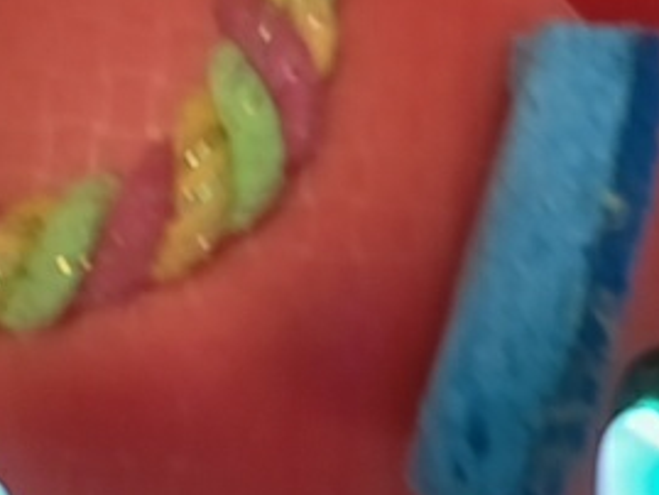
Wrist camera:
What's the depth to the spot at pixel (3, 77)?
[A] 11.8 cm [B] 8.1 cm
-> [A] 11.8 cm
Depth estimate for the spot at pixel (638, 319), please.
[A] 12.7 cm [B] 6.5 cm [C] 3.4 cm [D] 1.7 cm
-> [A] 12.7 cm
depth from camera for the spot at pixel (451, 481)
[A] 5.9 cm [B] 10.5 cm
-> [B] 10.5 cm
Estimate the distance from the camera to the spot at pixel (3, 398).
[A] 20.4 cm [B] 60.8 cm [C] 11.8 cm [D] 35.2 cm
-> [C] 11.8 cm
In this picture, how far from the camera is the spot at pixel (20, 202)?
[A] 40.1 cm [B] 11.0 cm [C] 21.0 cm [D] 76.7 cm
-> [B] 11.0 cm
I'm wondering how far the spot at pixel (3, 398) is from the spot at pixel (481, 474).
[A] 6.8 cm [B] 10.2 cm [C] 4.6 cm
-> [A] 6.8 cm
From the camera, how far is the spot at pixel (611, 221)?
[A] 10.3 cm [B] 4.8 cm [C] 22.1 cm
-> [A] 10.3 cm
